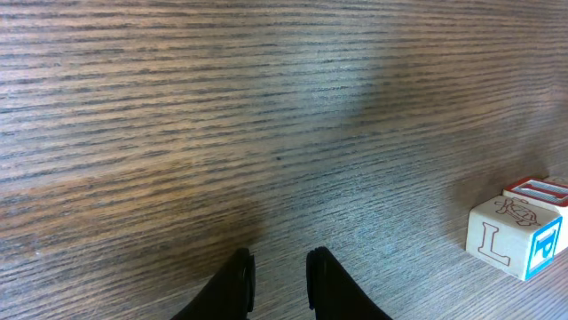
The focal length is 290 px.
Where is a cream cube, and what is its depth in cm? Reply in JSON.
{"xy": [513, 228], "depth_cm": 14.4}
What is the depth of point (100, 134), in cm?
7.4
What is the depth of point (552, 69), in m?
0.168
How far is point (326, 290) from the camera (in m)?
0.072
